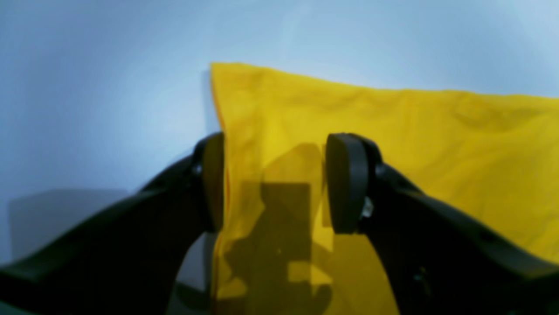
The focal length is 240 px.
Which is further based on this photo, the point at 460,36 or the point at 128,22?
the point at 460,36

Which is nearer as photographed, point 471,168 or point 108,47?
point 108,47

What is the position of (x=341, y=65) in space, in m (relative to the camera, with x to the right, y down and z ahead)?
(0.032, -0.053, 0.132)

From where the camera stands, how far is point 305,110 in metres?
0.129

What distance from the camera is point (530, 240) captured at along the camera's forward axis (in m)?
0.156

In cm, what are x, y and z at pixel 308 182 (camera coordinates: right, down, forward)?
(1.3, 1.2, 12.8)

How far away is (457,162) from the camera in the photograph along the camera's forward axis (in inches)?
5.77

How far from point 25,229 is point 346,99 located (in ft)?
0.541

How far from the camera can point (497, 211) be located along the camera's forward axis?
153 mm

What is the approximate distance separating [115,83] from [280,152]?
3.35 inches

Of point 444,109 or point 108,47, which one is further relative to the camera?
point 444,109

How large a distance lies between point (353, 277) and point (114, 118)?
0.479ft

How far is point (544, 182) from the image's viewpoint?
15.8cm

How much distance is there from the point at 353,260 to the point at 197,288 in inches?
3.28

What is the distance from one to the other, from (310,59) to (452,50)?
0.093 m

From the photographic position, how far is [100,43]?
0.359ft

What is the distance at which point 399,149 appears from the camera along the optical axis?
139mm

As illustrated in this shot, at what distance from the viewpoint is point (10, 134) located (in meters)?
0.101

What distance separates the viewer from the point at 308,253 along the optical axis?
0.126 meters

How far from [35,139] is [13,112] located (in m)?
0.015

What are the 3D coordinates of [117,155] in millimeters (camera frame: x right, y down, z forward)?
(-78, -2, 110)
